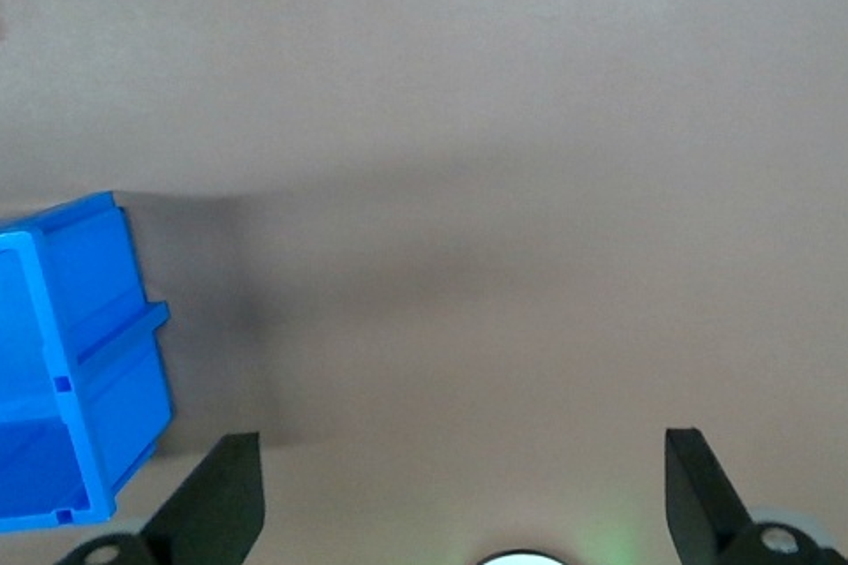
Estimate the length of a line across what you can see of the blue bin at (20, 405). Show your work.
Real size ≈ 25.7 cm
Edge pixels: (55, 209), (55, 525)
Apparent size = 525 - 209 = 316 px
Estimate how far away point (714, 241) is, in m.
0.644
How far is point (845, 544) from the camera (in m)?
0.714
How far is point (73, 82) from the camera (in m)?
0.621
